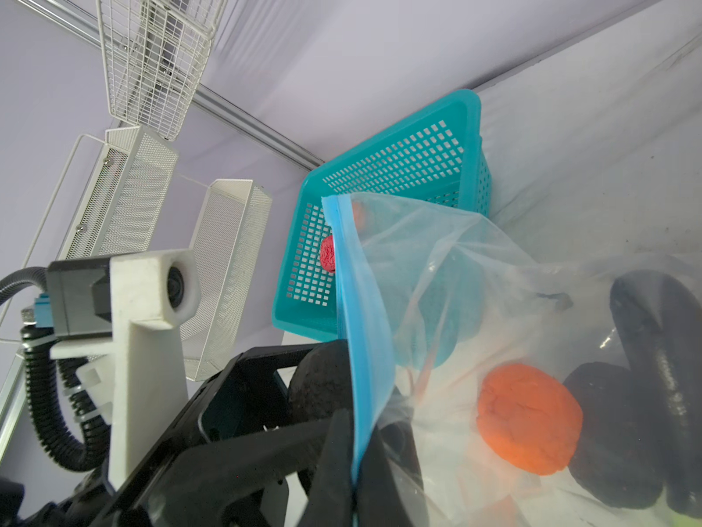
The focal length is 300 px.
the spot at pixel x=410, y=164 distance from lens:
40 cm
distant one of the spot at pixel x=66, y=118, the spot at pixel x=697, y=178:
The spot at pixel x=66, y=118
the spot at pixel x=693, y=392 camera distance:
17 cm
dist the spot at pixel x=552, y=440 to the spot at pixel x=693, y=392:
8 cm
